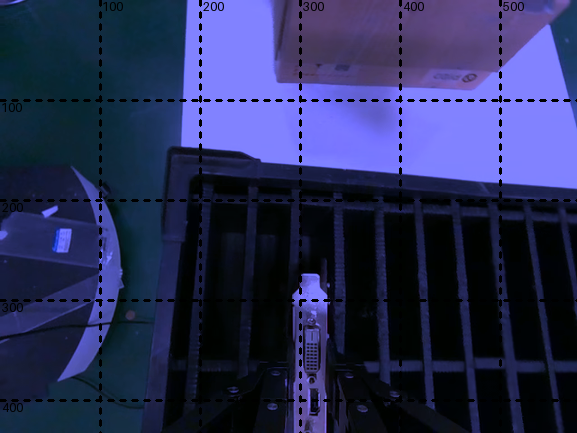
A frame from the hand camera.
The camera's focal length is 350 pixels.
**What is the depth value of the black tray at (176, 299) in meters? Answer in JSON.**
{"result_m": 0.278}

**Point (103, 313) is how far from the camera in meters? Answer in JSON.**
{"result_m": 0.856}

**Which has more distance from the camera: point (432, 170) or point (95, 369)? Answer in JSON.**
{"result": "point (95, 369)"}

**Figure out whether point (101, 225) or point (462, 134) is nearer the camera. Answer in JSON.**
{"result": "point (462, 134)"}

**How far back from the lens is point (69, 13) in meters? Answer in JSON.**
{"result_m": 1.199}

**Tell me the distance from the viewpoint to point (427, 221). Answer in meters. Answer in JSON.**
{"result_m": 0.353}

